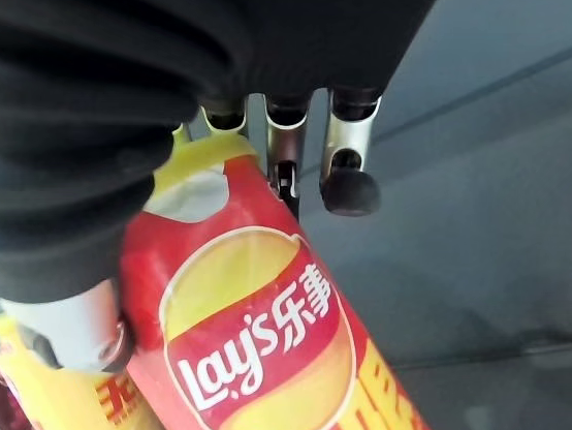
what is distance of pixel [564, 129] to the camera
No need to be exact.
0.24m.
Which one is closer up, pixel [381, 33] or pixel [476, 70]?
Pixel [381, 33].
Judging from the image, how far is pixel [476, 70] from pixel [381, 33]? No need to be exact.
0.22m.
